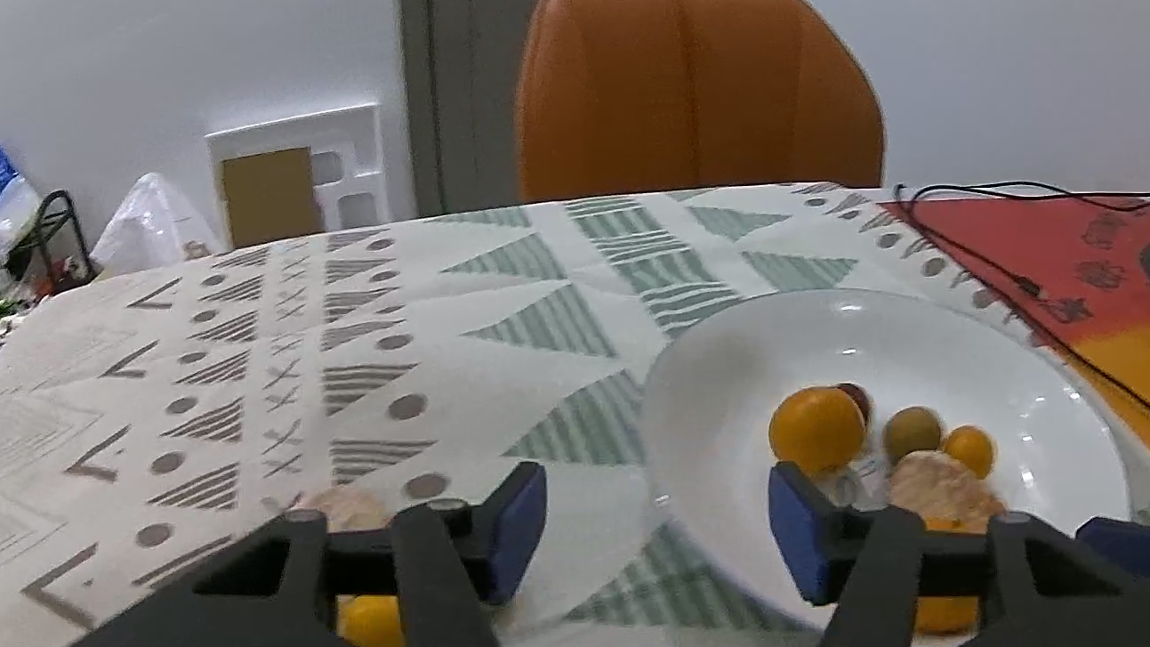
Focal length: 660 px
**width of the yellow fruit near (818,425) in inches?**
1.5

**The green fruit near (912,430) from the yellow fruit near (818,425), distance in inches?**
2.0

**So how far away from us is the yellow fruit near (818,425) in this picture in inches?**
9.8

